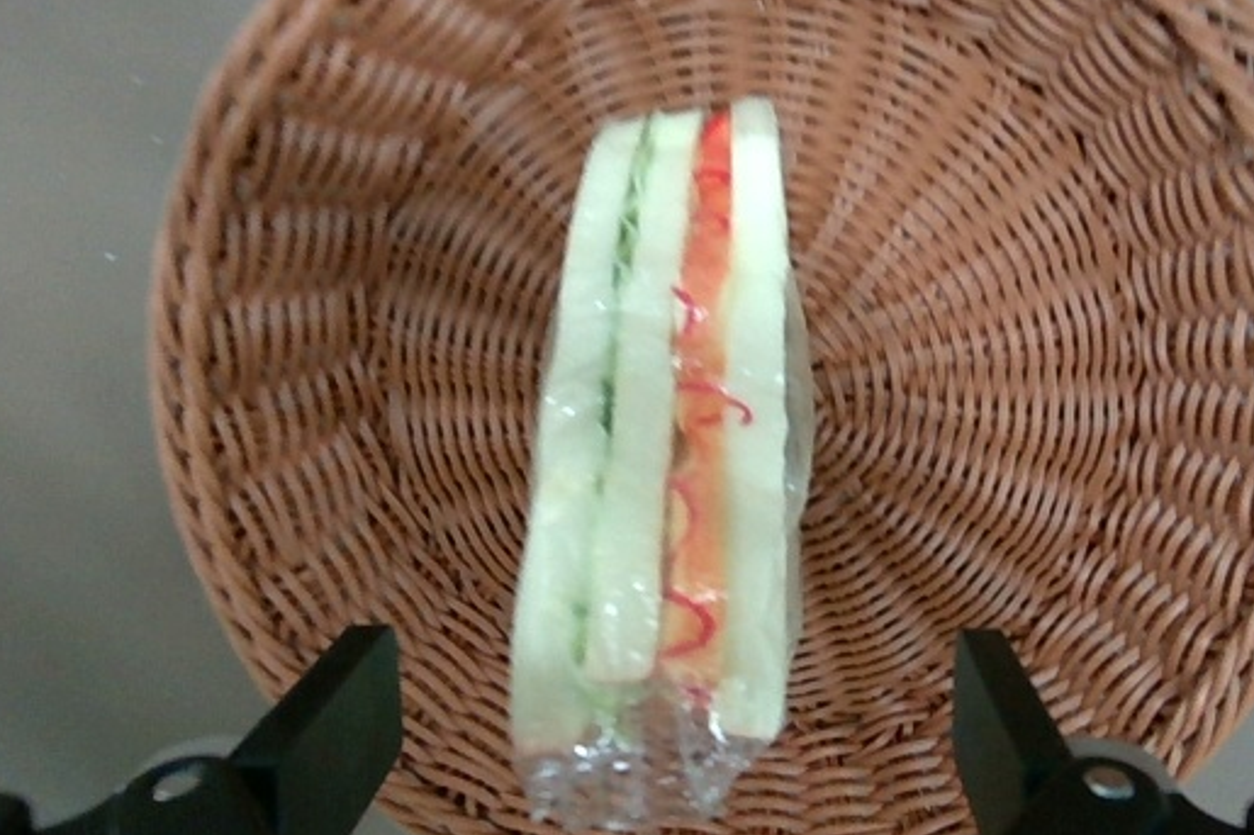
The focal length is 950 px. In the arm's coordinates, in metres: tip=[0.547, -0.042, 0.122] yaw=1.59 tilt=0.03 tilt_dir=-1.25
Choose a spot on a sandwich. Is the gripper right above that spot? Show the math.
Sandwich: pixel (661, 475)
Where the gripper would land: (685, 637)
Error right in the picture: about -0.007 m
Error up in the picture: about 0.023 m
Picture right, in the arm's axes = (cos(yaw), sin(yaw)) = (cos(1.59), sin(1.59)) = (-0.019, 1.000)
Picture up, in the arm's axes = (-sin(yaw), cos(yaw)) = (-1.000, -0.019)
Move = error right * picture right + error up * picture up = -0.007 * (-0.019, 1.000) + 0.023 * (-1.000, -0.019) = (-0.023, -0.007) m
Goal = tip + move = (0.547, -0.042) + (-0.023, -0.007) = (0.524, -0.049) m
Distance to move = sqrt((-0.023)^2 + (-0.007)^2) = 0.024 m
Lined up (within 0.02 m)? 0.024 >= 0.02, so no
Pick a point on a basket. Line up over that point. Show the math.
Basket: pixel (1065, 278)
Where the gripper would land: (685, 637)
Error right in the picture: about 0.095 m
Error up in the picture: about 0.051 m
Picture right, in the arm's axes = (cos(yaw), sin(yaw)) = (cos(1.59), sin(1.59)) = (-0.019, 1.000)
Picture up, in the arm's axes = (-sin(yaw), cos(yaw)) = (-1.000, -0.019)
Move = error right * picture right + error up * picture up = 0.095 * (-0.019, 1.000) + 0.051 * (-1.000, -0.019) = (-0.053, 0.094) m
Goal = tip + move = (0.547, -0.042) + (-0.053, 0.094) = (0.494, 0.052) m
Distance to move = sqrt((-0.053)^2 + 0.094^2) = 0.108 m
Already lined up (within 0.02 m)? 0.108 >= 0.02, so no
